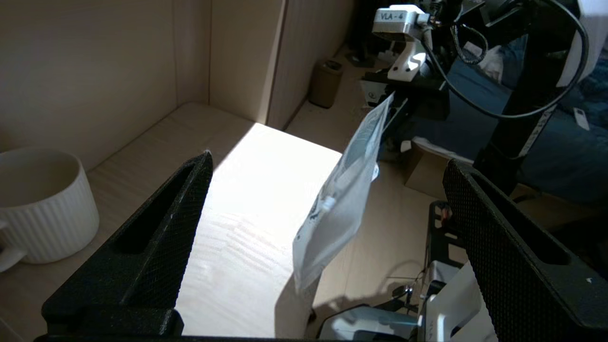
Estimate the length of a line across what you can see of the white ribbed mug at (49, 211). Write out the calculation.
Physical size ~ 12.1 cm
Edge pixels: (49, 149), (49, 262)
Size in the image = 262 - 149 = 113 px
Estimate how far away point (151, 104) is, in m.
0.520
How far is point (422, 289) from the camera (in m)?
0.679
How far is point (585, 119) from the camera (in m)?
1.524
